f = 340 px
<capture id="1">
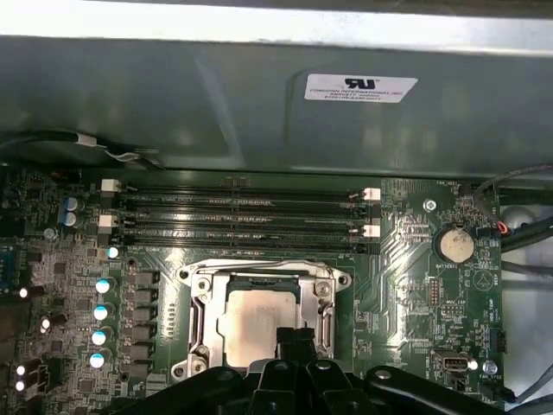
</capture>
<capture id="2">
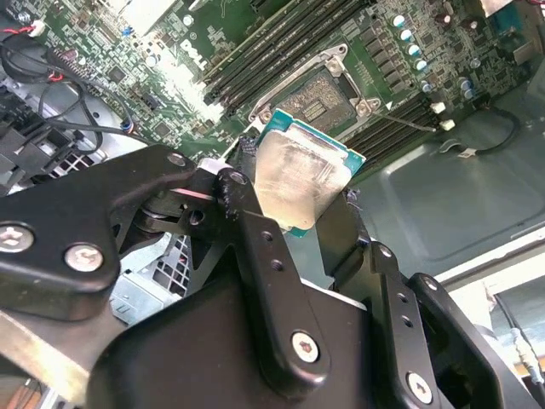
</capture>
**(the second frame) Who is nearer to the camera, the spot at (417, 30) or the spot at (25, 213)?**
The spot at (25, 213).

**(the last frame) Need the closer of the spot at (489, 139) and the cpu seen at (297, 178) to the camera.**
The cpu seen at (297, 178).

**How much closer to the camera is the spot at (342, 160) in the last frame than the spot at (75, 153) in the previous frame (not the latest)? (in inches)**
1.6 in.

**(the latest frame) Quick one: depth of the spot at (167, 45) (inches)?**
Roughly 10.7 in.

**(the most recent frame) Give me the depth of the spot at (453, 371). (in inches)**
Roughly 3.6 in.

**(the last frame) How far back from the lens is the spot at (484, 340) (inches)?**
Roughly 3.8 in.

